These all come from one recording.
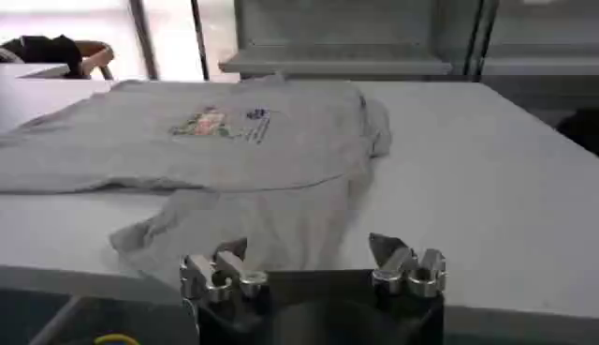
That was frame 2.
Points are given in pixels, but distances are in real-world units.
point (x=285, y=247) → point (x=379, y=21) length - 4.8 feet.
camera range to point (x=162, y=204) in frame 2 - 1.0 feet.
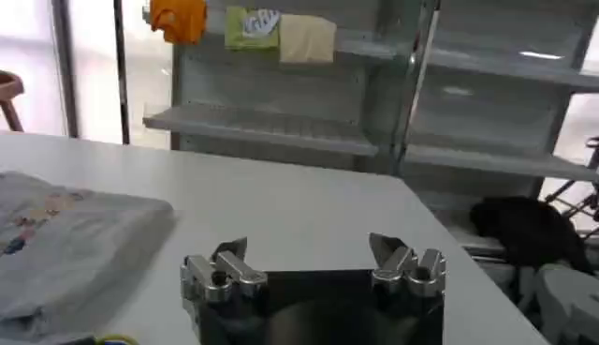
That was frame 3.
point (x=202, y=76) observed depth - 4.8 feet.
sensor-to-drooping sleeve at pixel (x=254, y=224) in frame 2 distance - 0.9 feet.
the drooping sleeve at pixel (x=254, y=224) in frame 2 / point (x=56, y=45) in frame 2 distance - 6.9 feet.
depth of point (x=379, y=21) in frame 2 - 4.7 feet.
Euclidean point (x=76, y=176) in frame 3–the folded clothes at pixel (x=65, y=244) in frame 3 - 0.7 feet.
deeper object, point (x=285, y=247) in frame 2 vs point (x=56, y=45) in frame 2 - Point (x=56, y=45) in frame 2.
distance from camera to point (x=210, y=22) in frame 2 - 5.7 feet.
